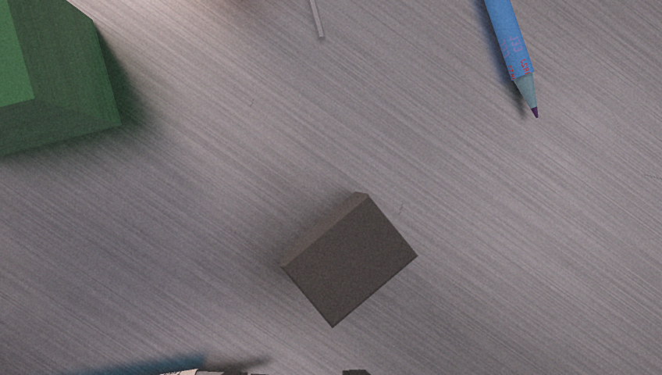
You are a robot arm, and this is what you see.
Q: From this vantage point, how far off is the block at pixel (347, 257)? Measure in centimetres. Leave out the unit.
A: 13.3
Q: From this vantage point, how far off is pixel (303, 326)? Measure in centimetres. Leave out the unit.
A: 17.1
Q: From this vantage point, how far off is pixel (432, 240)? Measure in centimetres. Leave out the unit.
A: 17.3
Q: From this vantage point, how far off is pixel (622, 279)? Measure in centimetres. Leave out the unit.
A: 17.8
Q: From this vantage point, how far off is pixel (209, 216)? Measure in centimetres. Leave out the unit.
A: 16.8
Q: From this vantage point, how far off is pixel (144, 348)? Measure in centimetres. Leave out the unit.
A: 16.7
